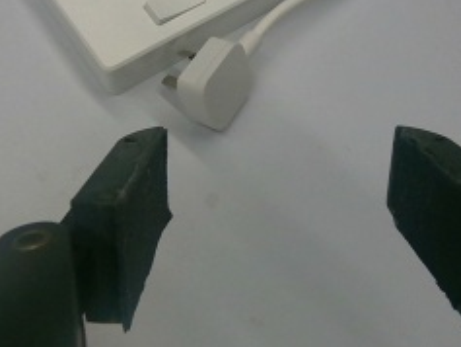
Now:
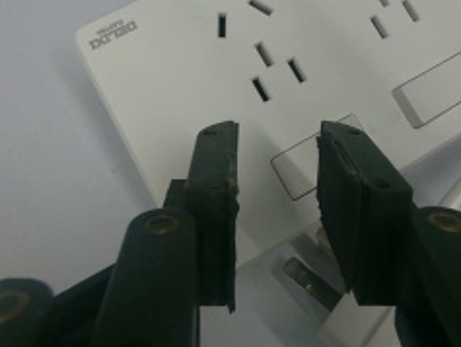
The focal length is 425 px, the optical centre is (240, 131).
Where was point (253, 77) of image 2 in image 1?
out of view
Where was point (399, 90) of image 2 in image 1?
out of view
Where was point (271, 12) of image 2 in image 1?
out of view
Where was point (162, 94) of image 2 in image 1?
out of view
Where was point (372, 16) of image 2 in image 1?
out of view
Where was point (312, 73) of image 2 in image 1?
out of view
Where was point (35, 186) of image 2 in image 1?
out of view
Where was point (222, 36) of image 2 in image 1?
out of view
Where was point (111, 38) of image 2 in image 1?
out of view
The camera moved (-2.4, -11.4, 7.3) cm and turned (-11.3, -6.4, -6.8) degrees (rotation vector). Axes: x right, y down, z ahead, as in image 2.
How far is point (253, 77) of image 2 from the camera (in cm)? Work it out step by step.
Match in image 1: out of view, so can't triangulate
Depth by eye ≈ 12.8 cm
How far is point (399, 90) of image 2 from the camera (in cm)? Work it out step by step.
Match in image 1: out of view, so can't triangulate
Depth by eye ≈ 12.9 cm
